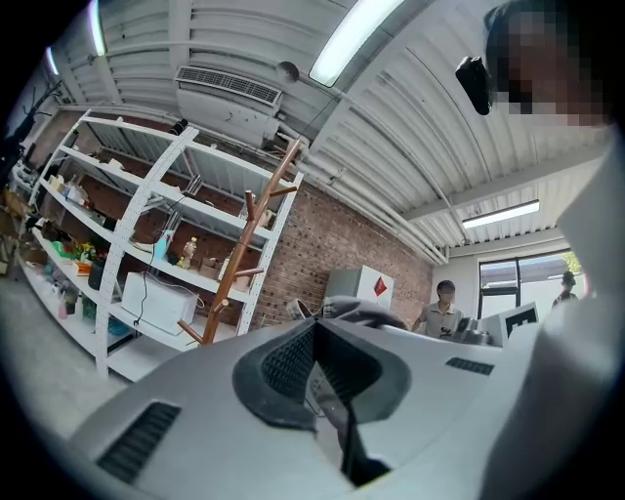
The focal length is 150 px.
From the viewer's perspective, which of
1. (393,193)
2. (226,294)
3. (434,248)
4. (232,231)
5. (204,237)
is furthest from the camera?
(434,248)

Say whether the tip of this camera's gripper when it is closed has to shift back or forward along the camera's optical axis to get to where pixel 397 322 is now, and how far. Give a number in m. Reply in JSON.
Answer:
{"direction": "forward", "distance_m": 0.028}

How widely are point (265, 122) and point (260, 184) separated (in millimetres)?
775

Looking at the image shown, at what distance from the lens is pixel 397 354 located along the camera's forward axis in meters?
0.063

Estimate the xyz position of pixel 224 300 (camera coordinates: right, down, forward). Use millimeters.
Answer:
(-206, 121, 302)

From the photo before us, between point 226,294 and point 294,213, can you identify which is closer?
point 226,294

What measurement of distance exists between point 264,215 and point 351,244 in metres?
1.371

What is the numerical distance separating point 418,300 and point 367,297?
94.23 inches

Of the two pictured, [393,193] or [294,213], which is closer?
[294,213]

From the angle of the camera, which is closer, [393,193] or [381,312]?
[381,312]

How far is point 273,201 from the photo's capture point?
134.6cm

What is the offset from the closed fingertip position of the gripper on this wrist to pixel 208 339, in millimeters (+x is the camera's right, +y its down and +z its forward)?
(-295, 197, 207)

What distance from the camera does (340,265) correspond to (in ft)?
6.329

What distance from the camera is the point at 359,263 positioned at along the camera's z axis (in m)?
2.088

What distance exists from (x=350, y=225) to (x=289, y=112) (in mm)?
1664

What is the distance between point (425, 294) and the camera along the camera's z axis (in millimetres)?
2890

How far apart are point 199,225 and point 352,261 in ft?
6.166

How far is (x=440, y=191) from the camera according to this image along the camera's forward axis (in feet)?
4.616

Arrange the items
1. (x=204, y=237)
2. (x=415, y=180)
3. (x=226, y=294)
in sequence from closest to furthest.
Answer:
(x=226, y=294) → (x=204, y=237) → (x=415, y=180)

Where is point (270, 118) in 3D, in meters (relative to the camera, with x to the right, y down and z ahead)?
(-0.427, -1.316, 1.179)

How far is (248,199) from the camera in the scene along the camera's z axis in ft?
1.240

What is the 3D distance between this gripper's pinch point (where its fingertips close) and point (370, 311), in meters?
0.068

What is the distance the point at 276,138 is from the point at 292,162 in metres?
0.346

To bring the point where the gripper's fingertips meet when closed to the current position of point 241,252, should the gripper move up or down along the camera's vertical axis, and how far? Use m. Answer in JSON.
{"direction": "up", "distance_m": 0.041}

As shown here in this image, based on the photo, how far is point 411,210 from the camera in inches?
89.07

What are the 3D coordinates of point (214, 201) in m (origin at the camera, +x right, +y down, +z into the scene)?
(-1.059, -0.502, 1.373)

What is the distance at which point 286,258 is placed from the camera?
5.375ft
